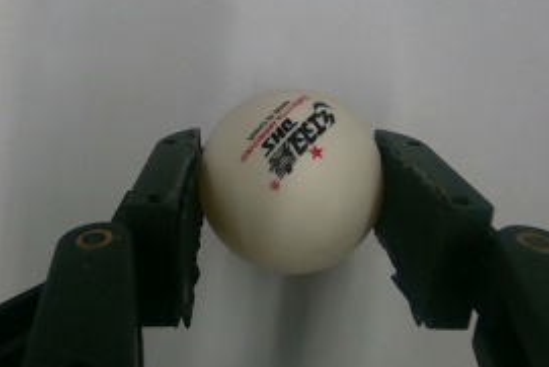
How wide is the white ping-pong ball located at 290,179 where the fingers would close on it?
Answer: That'd be about 3.3 centimetres.
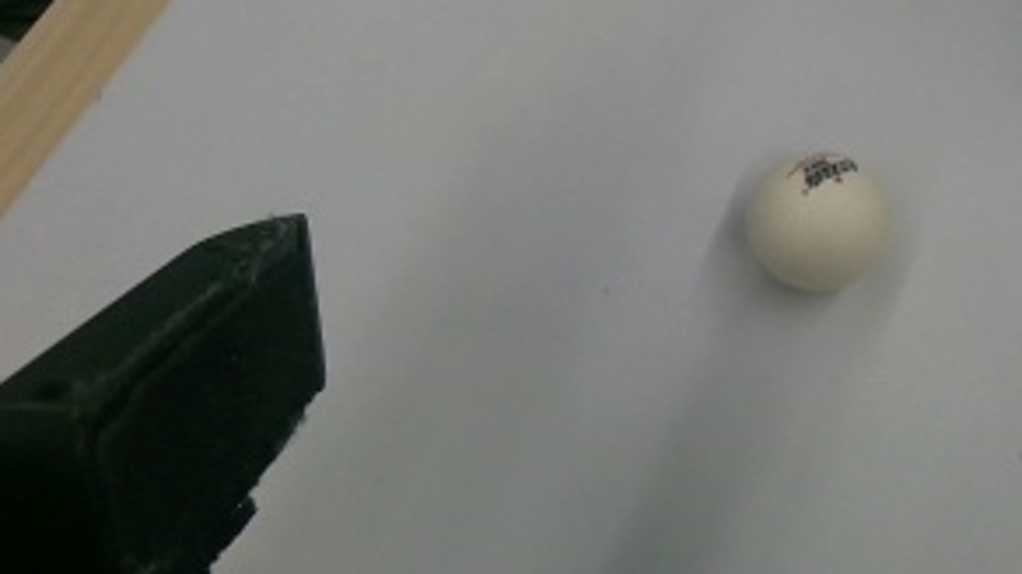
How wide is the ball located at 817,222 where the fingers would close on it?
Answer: That'd be about 3.9 centimetres.
